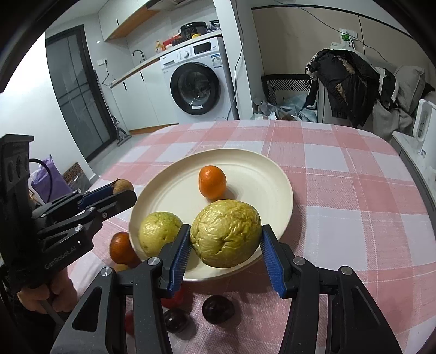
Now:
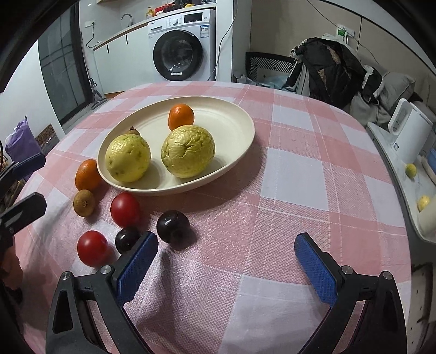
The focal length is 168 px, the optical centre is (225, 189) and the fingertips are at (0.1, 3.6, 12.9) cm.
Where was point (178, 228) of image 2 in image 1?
[224, 314]
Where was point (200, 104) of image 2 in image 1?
[229, 157]
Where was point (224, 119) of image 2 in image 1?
[258, 175]
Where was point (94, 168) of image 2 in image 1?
[127, 243]
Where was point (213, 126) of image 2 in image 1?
[247, 185]
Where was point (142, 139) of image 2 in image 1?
[175, 219]
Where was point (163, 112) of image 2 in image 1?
[192, 168]
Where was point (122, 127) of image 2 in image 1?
[151, 189]
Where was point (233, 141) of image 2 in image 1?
[271, 207]
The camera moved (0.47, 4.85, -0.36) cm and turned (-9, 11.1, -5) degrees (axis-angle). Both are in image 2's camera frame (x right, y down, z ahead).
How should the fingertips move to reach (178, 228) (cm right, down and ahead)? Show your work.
Same point in image 1: (224, 314)
Lens distortion: too large to triangulate
Estimated depth ~ 11.4 cm
Right of the camera ~ -3.3 cm
Down from the camera ~ 2.8 cm
From the fingertips = (right, down, depth) - fingertips = (-3.3, 2.8, 11.4) - (0.1, 3.6, 12.9) = (-3.4, -0.8, -1.5) cm
Between the fingers? maybe
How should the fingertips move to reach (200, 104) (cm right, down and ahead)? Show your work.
Same point in image 1: (229, 157)
Lens distortion: too large to triangulate
Estimated depth ~ 24.3 cm
Right of the camera ~ -4.0 cm
Down from the camera ~ -13.6 cm
From the fingertips = (right, down, depth) - fingertips = (-4.0, -13.6, 24.3) - (0.1, 3.6, 12.9) = (-4.1, -17.2, 11.4) cm
Between the fingers? no
